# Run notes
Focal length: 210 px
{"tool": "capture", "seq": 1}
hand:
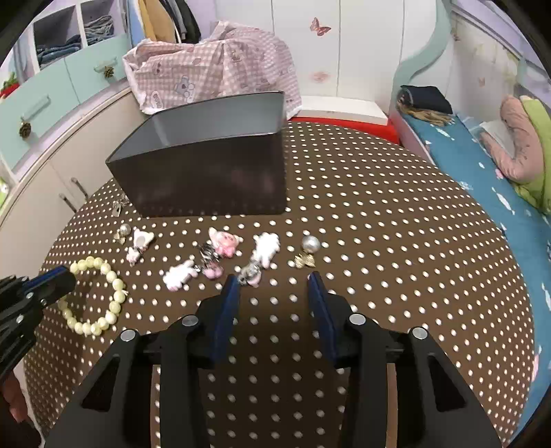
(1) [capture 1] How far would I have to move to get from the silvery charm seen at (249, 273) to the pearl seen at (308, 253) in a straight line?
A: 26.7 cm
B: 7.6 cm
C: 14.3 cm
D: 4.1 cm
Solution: D: 4.1 cm
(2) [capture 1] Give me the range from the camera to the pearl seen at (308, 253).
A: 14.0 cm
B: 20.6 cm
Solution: A: 14.0 cm
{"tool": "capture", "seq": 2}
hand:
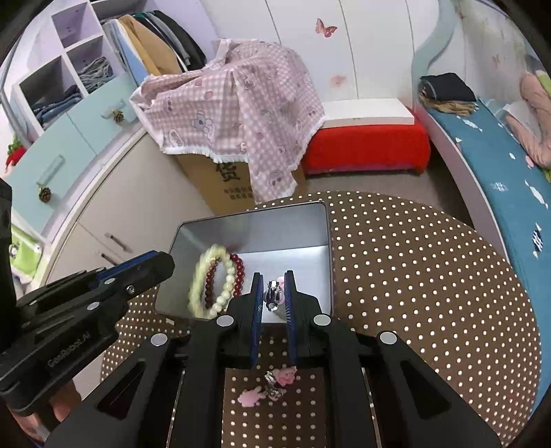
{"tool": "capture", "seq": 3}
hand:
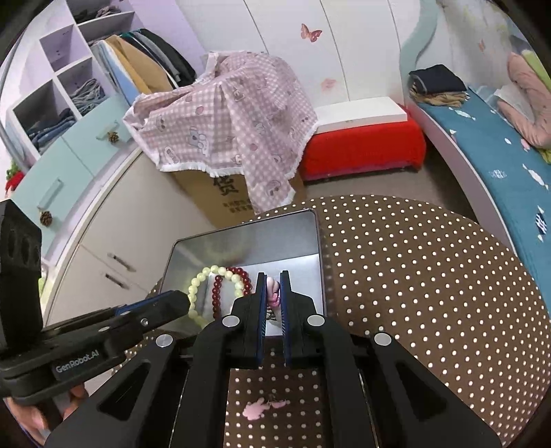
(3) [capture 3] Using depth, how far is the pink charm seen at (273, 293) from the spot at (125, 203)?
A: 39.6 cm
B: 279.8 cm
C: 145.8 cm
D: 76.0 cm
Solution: D: 76.0 cm
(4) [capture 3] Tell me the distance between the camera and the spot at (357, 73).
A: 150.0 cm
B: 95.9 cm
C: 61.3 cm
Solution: B: 95.9 cm
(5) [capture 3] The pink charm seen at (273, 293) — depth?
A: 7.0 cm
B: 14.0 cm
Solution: B: 14.0 cm
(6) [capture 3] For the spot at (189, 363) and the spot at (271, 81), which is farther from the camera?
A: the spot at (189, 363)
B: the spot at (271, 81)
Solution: B: the spot at (271, 81)
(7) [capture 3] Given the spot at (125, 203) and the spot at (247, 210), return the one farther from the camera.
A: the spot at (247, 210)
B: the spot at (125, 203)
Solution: A: the spot at (247, 210)
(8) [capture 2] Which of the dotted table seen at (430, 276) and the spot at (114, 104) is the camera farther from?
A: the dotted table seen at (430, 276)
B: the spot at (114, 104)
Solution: B: the spot at (114, 104)
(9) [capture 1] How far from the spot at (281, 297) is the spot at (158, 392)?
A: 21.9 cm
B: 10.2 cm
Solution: B: 10.2 cm
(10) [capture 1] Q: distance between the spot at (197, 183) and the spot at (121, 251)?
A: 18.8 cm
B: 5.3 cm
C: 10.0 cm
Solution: C: 10.0 cm
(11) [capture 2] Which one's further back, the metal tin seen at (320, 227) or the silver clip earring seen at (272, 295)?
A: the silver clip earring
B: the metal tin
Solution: B: the metal tin
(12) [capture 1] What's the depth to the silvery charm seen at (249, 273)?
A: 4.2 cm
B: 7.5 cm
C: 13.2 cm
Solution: C: 13.2 cm
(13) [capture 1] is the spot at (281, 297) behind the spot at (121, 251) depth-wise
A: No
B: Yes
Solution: A: No
